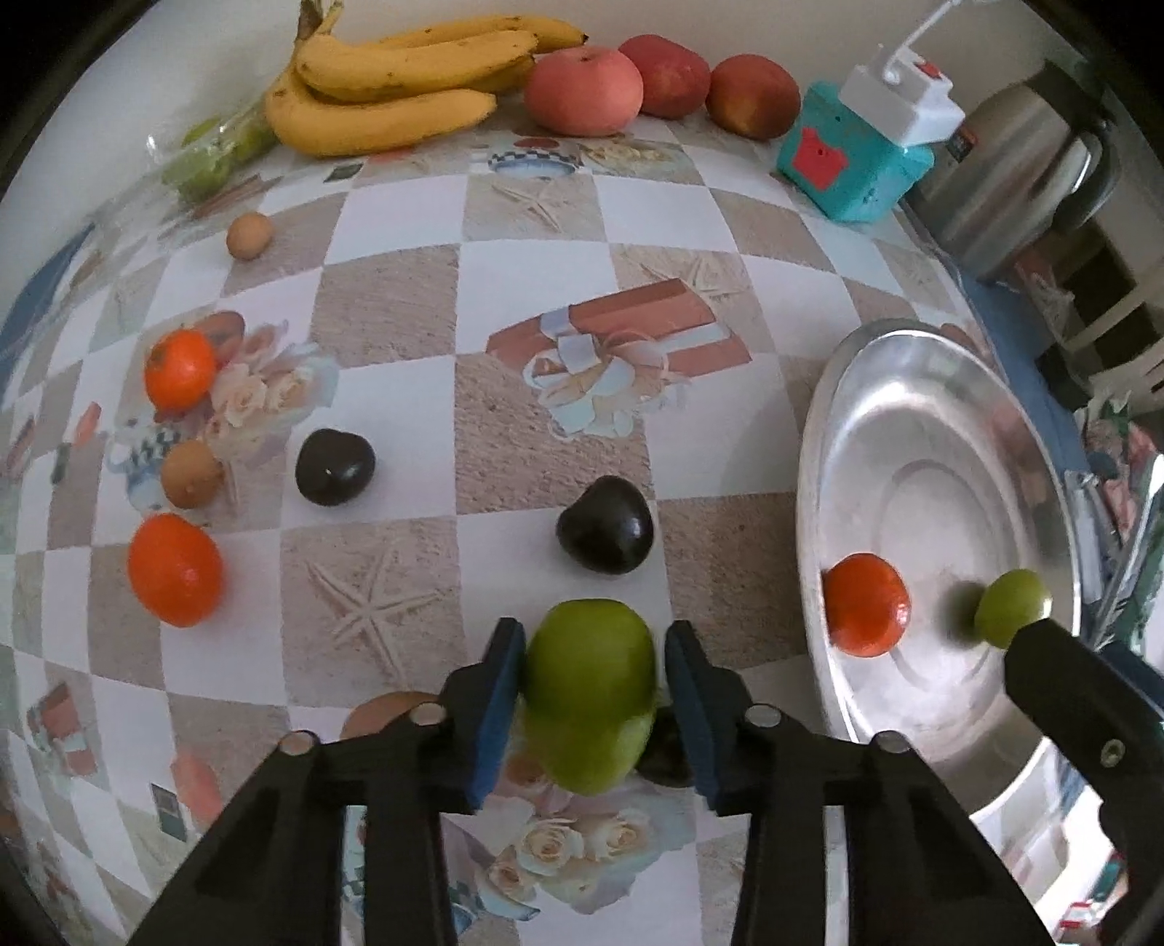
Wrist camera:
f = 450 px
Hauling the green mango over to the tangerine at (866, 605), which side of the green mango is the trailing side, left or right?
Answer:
Left.
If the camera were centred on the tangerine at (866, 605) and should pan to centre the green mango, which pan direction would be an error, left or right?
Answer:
Right.
